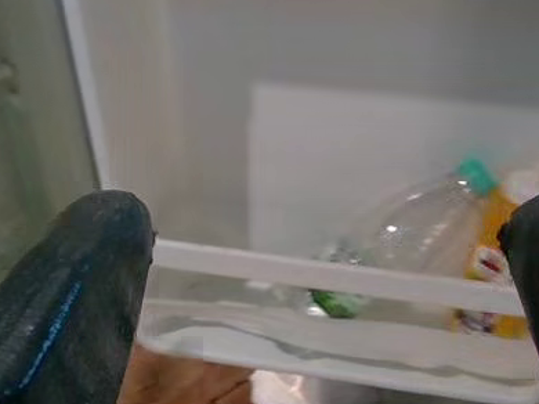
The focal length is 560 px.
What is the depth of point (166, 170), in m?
0.43
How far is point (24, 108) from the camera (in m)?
0.50
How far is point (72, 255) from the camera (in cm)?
7.3
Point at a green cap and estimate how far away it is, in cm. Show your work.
Position in the image: (474, 172)
Edge pixels: (462, 161), (491, 190)
Apparent size = sqrt((491 - 462)^2 + (190 - 161)^2) = 41 px
True size: about 2.9 cm
Depth = focal length * true size / apparent size = 560 * 2.9 / 41 = 39.6 cm
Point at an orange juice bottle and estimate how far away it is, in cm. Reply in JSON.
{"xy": [487, 266], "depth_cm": 39.1}
